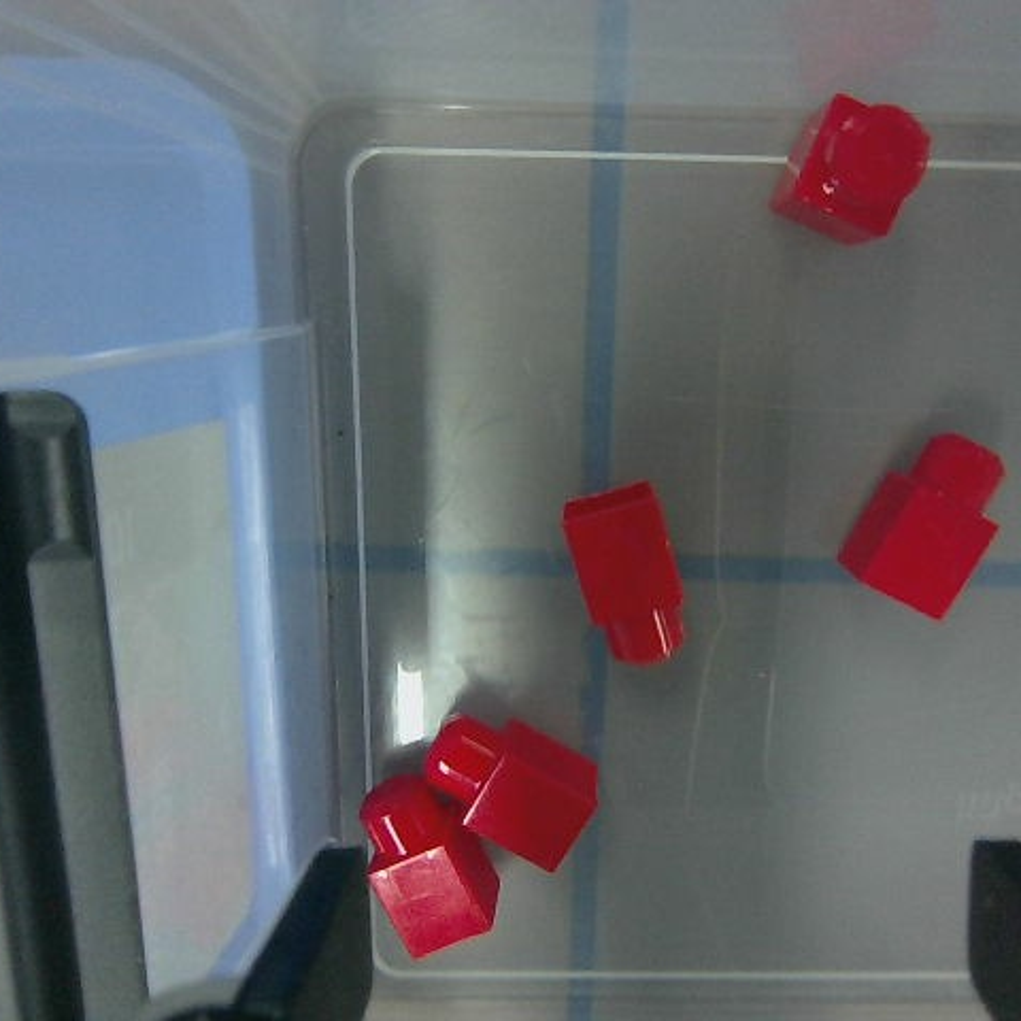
One of the red blocks has a width of 3.2cm.
Based on the photo, the length of one of the red blocks is estimated at 5.8cm.
From where the picture was taken, the red blocks are about 31.4cm away.
